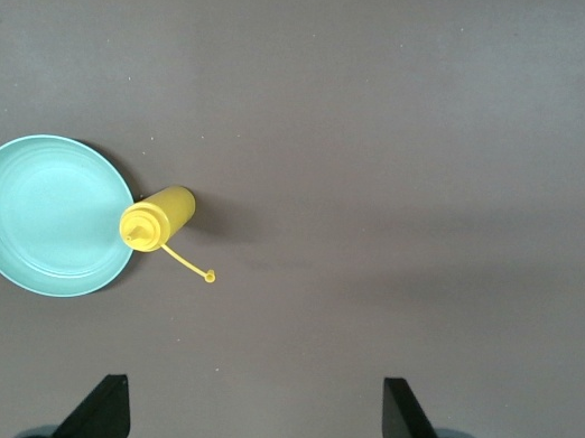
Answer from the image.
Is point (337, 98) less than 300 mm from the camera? no
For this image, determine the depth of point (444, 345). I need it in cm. roughly 59.1 cm
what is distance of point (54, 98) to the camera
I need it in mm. roughly 509 mm
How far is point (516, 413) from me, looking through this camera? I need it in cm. roughly 61.8 cm
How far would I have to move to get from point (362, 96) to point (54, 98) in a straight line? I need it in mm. roughly 364 mm
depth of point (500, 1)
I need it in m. roughly 0.503 m
